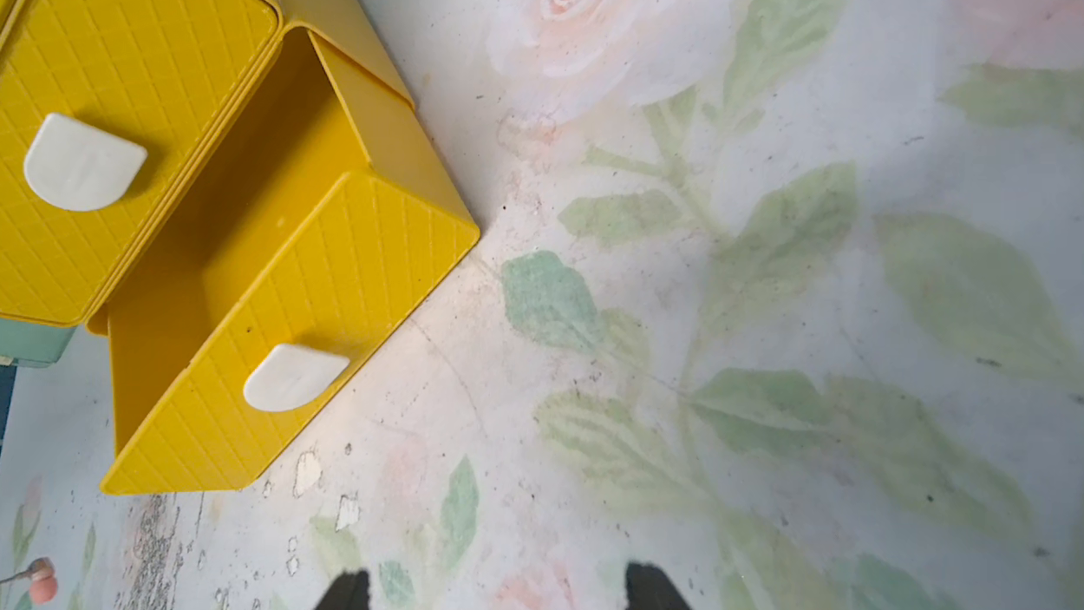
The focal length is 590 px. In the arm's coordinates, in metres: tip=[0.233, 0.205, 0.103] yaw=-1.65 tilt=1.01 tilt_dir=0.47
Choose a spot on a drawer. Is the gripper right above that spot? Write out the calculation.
Drawer: pixel (320, 227)
Spot straight below the gripper: (699, 551)
Offset right in the picture ≈ -0.093 m
Offset up in the picture ≈ 0.092 m
Picture right, in the arm's axes = (cos(yaw), sin(yaw)) = (cos(-1.65), sin(-1.65)) = (-0.079, -0.997)
Picture up, in the arm's axes = (-sin(yaw), cos(yaw)) = (0.997, -0.079)
Move = offset right × picture right + offset up × picture up = -0.093 × (-0.079, -0.997) + 0.092 × (0.997, -0.079) = (0.099, 0.085) m
Goal = tip + move = (0.233, 0.205) + (0.099, 0.085) = (0.332, 0.290) m
Distance to move = √(0.099² + 0.085²) = 0.130 m
Lined up (within 0.02 m)? 0.130 ≥ 0.02, so no
